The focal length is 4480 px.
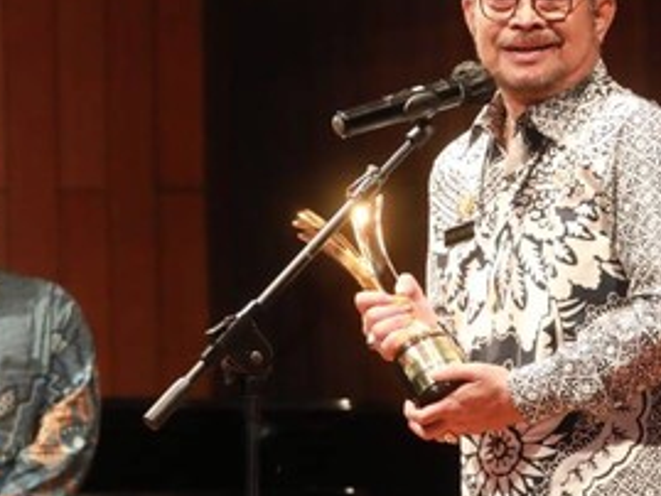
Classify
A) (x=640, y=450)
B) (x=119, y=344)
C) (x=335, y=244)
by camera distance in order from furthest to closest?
(x=119, y=344) > (x=335, y=244) > (x=640, y=450)

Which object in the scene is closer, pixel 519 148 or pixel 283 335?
pixel 519 148

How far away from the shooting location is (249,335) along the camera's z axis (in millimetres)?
6850

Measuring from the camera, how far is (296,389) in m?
14.3

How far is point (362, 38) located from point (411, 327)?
9.10m

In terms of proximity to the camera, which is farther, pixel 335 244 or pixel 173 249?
pixel 173 249

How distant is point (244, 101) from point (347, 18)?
1.56ft

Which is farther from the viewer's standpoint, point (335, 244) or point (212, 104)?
point (212, 104)

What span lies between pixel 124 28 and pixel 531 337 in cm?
805

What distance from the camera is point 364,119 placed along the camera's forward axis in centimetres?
612

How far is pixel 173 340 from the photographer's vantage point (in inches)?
509

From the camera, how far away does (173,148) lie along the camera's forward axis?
13.1 metres

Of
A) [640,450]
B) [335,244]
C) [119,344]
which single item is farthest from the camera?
[119,344]

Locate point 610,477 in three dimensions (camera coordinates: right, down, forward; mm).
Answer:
(314, 258, 5026)

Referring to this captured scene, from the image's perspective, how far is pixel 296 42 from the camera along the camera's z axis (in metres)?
14.4

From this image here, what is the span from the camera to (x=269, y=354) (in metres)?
6.84

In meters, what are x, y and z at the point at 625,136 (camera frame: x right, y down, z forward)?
(0.34, -0.13, 5.19)

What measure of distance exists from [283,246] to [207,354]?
7.39 m

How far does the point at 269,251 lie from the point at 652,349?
9.35m

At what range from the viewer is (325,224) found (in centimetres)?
614

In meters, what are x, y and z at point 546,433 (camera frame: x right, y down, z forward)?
(0.25, 0.21, 5.11)

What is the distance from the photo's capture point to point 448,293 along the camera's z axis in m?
5.46

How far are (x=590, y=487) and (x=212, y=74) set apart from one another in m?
8.53
